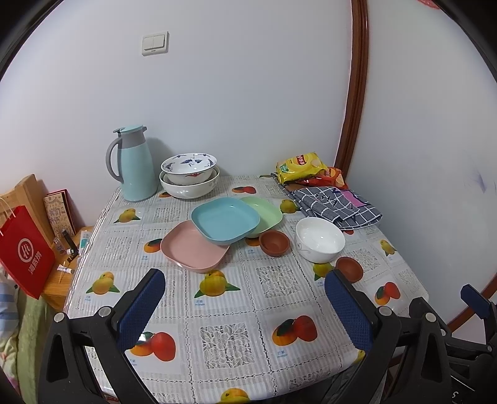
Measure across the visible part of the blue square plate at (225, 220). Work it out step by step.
True size ≈ 13.3 cm
Edges: (200, 232), (250, 207)
Apparent size = √((250 - 200)² + (232 - 207)²) = 56 px
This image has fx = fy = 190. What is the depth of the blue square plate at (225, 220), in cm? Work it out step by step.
Distance from the camera = focal length × true size / apparent size = 190 × 13.3 / 56 = 45.1 cm
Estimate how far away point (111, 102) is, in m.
0.452
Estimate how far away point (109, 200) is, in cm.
54.4
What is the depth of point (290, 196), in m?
0.623
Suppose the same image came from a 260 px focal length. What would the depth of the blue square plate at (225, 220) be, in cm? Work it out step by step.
Distance from the camera = focal length × true size / apparent size = 260 × 13.3 / 56 = 61.8 cm
